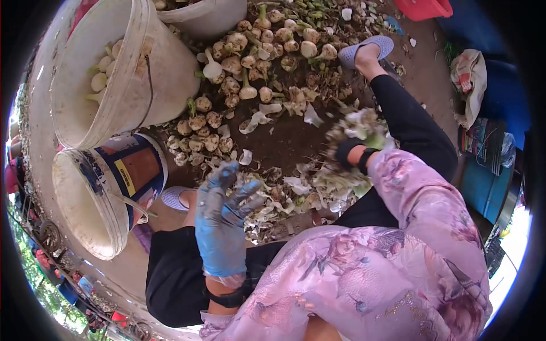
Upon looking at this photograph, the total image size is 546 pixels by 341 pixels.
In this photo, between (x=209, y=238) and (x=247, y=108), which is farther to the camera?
(x=247, y=108)

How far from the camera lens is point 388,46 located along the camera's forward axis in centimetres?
37.4

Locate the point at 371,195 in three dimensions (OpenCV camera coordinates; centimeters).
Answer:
(26.2, 6.4, 39.6)

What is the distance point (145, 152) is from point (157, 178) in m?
0.09

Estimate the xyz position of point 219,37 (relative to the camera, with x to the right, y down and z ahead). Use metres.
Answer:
(-0.153, -0.398, 0.390)

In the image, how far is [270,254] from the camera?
0.38 meters

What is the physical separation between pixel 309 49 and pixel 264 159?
1.245 ft

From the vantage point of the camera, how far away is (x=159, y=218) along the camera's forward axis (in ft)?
2.07

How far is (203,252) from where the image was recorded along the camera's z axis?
179 millimetres

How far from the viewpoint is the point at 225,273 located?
0.606 feet

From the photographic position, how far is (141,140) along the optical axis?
0.44 meters

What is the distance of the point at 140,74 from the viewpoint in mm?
164

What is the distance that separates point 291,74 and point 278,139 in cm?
21.4

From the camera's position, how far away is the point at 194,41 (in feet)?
1.30

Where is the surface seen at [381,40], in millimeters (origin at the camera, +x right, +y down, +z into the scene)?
(356, -422, 357)

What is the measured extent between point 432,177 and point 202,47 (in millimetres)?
645

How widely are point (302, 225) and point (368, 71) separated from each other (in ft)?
1.95

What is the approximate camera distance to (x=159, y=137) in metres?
0.52

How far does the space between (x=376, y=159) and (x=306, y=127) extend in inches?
11.16

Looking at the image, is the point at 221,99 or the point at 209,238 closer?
the point at 209,238
